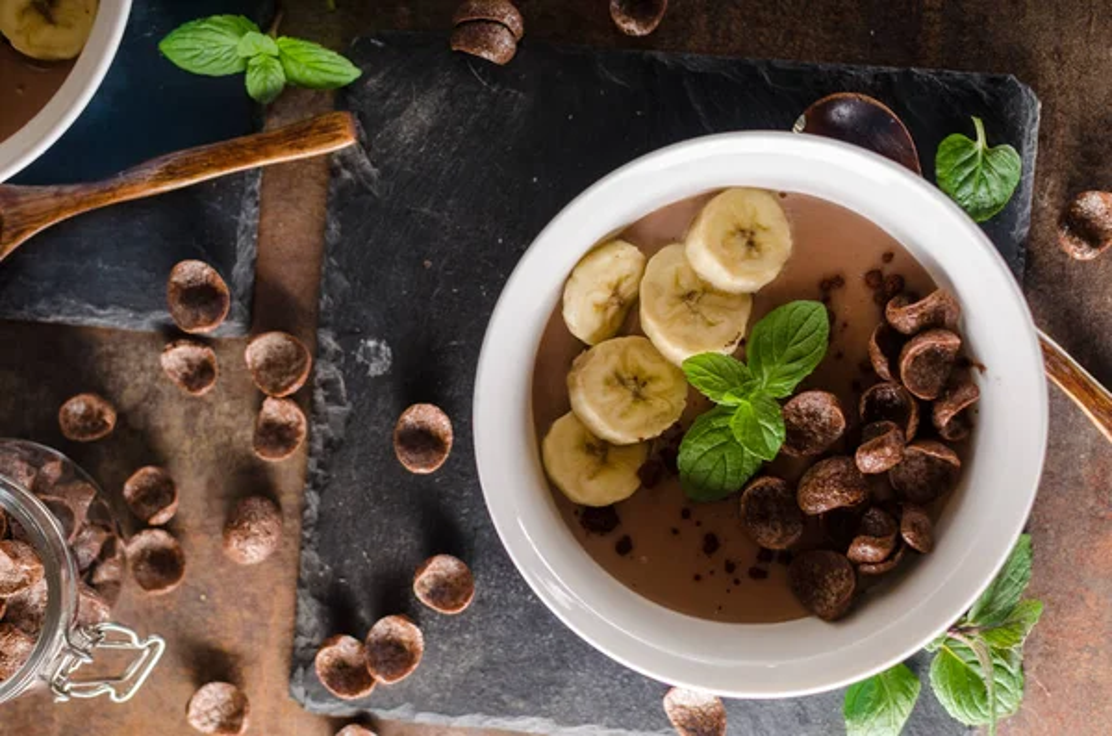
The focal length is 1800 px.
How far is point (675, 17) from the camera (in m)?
0.51
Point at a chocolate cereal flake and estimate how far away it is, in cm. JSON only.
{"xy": [831, 486], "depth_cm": 45.0}
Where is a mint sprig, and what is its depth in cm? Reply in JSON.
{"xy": [254, 56], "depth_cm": 49.0}
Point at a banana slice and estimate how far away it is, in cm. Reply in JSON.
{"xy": [688, 308], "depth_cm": 45.6}
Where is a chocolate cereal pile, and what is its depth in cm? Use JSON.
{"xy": [879, 462], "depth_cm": 44.7}
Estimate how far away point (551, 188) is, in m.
0.50
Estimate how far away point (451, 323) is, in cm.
50.3
